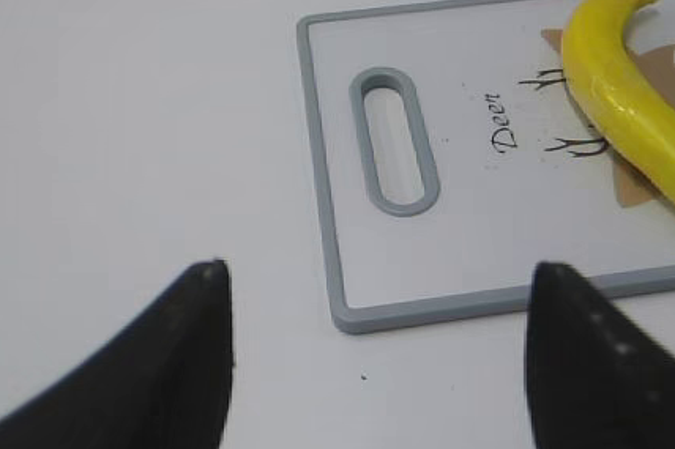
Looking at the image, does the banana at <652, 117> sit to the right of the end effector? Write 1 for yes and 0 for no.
1
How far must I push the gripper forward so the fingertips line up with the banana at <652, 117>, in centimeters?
28.8
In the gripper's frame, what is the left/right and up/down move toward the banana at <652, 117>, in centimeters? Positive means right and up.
14.9, -7.4
